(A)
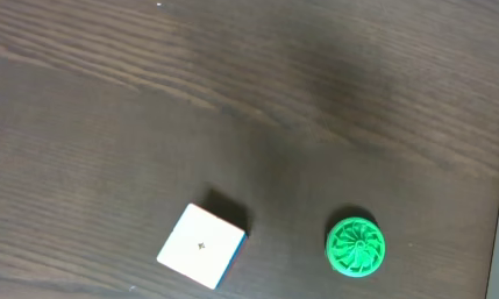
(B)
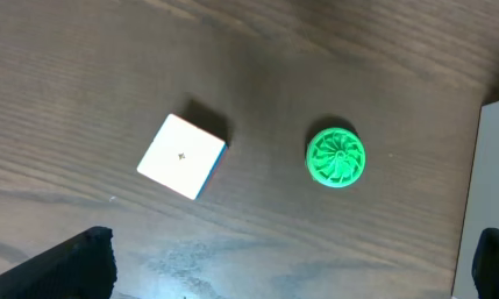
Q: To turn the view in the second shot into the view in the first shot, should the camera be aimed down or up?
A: up
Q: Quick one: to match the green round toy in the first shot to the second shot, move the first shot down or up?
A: up
